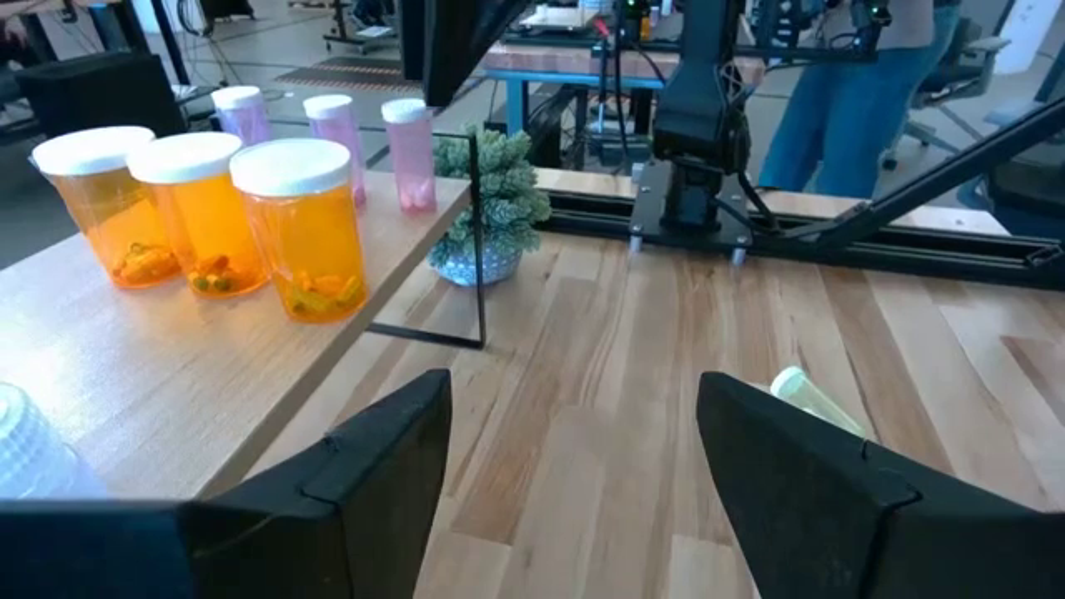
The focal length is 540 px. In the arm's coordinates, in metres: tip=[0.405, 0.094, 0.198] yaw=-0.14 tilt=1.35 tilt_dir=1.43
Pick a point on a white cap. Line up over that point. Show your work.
White cap: pixel (87, 152)
Going straight down, the gripper lands: below the picture
Gap right in the picture ≈ -0.208 m
Gap up in the picture ≈ 0.151 m
Picture right, in the arm's axes = (cos(yaw), sin(yaw)) = (cos(-0.14), sin(-0.14)) = (0.990, -0.140)
Picture up, in the arm's axes = (-sin(yaw), cos(yaw)) = (0.140, 0.990)
Move = gap right × picture right + gap up × picture up = -0.208 × (0.990, -0.140) + 0.151 × (0.140, 0.990) = (-0.185, 0.179) m
Target = tip + move = (0.405, 0.094) + (-0.185, 0.179) = (0.220, 0.273) m
Distance to move = √((-0.185)² + 0.179²) = 0.257 m
Lined up already (within 0.02 m)? 0.257 ≥ 0.02, so no
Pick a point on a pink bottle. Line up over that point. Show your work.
Pink bottle: pixel (408, 117)
Going straight down, the gripper lands: below the picture
Gap right in the picture ≈ -0.081 m
Gap up in the picture ≈ 0.227 m
Picture right, in the arm's axes = (cos(yaw), sin(yaw)) = (cos(-0.14), sin(-0.14)) = (0.990, -0.140)
Picture up, in the arm's axes = (-sin(yaw), cos(yaw)) = (0.140, 0.990)
Move = gap right × picture right + gap up × picture up = -0.081 × (0.990, -0.140) + 0.227 × (0.140, 0.990) = (-0.048, 0.236) m
Target = tip + move = (0.405, 0.094) + (-0.048, 0.236) = (0.357, 0.330) m
Distance to move = √((-0.048)² + 0.236²) = 0.241 m
Lined up already (within 0.02 m)? 0.241 ≥ 0.02, so no
